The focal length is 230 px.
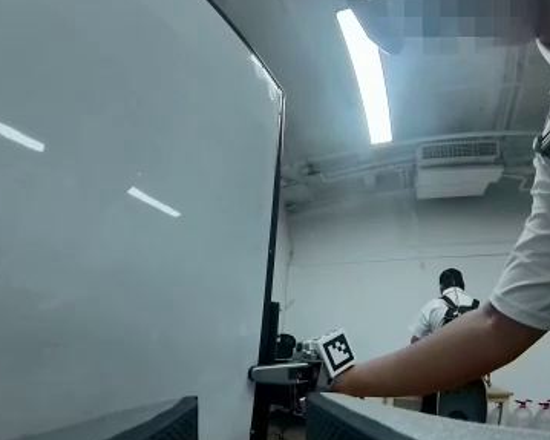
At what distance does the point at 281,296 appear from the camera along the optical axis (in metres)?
3.30

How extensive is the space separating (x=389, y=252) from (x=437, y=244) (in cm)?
66.7

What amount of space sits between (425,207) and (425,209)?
26 millimetres

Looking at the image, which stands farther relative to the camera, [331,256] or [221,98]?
[331,256]

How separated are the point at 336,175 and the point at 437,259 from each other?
1.76 meters

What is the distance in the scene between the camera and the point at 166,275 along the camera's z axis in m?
0.24

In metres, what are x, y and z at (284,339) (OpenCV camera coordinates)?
(0.148, 1.568, 2.789)

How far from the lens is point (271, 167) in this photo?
1.694ft

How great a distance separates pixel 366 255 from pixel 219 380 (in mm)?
3299

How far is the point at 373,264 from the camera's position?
3143mm

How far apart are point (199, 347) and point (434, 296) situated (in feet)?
10.76

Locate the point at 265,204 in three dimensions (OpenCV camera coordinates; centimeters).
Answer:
(-1.8, -3.0, 46.3)

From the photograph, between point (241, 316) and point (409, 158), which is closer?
point (241, 316)

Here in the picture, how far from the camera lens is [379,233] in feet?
10.87

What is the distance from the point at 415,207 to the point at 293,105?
220.3cm

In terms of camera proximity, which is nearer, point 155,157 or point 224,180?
point 155,157

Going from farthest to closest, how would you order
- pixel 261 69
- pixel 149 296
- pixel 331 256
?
pixel 331 256 > pixel 261 69 > pixel 149 296

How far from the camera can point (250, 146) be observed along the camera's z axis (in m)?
0.46

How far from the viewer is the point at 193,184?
1.014 feet

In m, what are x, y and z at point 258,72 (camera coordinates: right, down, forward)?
(-0.035, -0.370, 0.564)

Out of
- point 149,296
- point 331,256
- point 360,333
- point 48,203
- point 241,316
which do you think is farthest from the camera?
point 331,256

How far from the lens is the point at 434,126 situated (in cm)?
270.3

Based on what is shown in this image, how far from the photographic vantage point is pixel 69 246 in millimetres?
161
